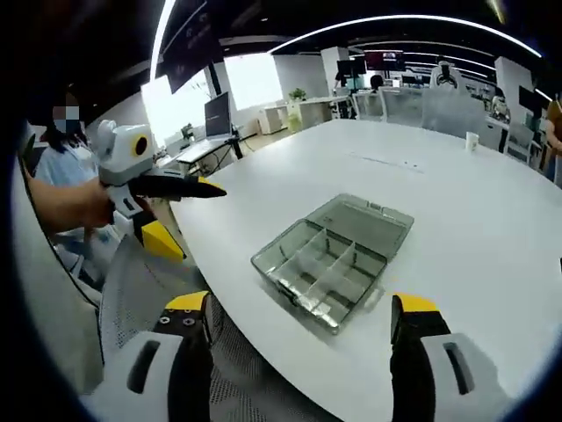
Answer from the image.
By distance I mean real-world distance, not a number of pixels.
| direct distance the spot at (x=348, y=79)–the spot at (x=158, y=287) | 439.9 centimeters |
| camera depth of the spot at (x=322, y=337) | 19.6 centimeters |
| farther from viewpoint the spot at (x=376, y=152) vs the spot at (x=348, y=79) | the spot at (x=348, y=79) |
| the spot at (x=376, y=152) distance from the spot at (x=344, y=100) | 379.2 centimeters |
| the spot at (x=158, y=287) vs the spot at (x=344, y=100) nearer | the spot at (x=158, y=287) |
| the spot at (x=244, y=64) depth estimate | 343.1 centimeters |
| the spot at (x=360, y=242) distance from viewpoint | 28.7 centimeters |
